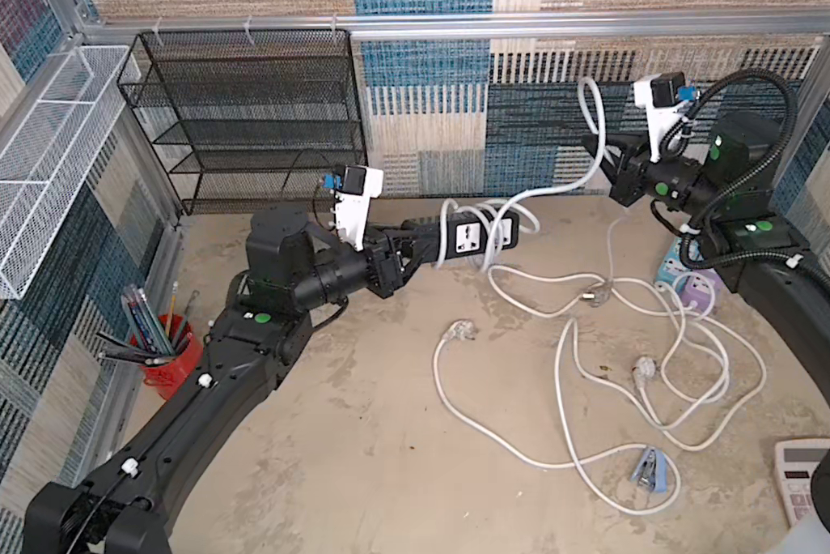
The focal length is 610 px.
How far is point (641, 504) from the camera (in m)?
0.86
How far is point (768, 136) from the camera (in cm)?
60.3
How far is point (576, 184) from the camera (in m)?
0.71
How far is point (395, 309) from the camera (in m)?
1.07
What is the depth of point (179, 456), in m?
0.47
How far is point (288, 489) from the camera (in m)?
0.88
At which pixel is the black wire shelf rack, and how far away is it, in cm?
(213, 100), 108.3 cm
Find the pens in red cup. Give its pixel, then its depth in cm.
(152, 343), 91.9 cm
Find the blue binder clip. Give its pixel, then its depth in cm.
(652, 470), 86.5 cm
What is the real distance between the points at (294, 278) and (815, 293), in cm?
49.0
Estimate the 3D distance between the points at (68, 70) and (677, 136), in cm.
84.6
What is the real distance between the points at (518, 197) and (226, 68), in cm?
60.2
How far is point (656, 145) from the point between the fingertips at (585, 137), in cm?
11.1
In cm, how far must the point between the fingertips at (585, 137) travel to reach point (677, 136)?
12.7
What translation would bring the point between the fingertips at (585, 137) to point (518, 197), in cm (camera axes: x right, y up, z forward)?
-9.0, -8.0, -4.4
